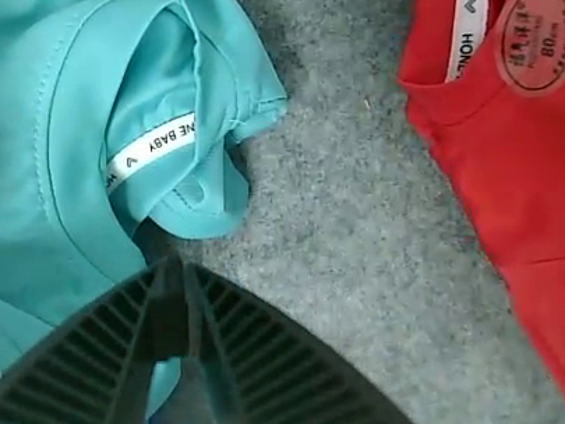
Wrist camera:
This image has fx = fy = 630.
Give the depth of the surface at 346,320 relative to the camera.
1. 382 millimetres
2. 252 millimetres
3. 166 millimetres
2.
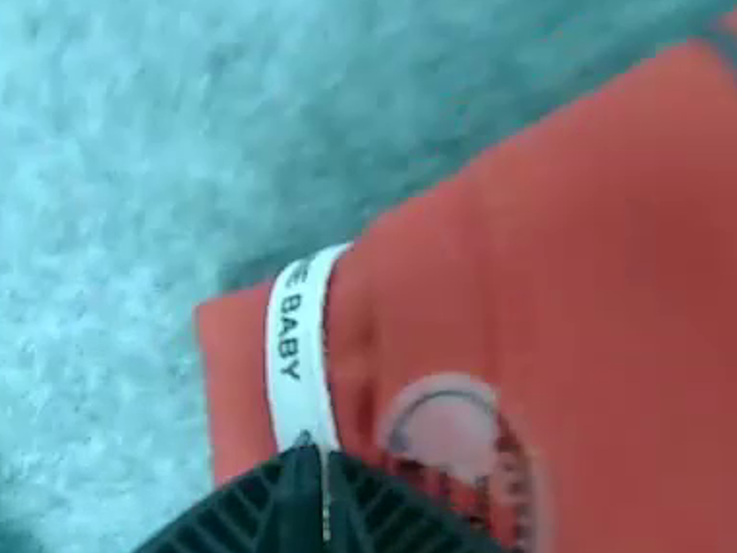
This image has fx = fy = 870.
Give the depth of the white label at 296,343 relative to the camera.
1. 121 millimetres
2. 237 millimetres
1.
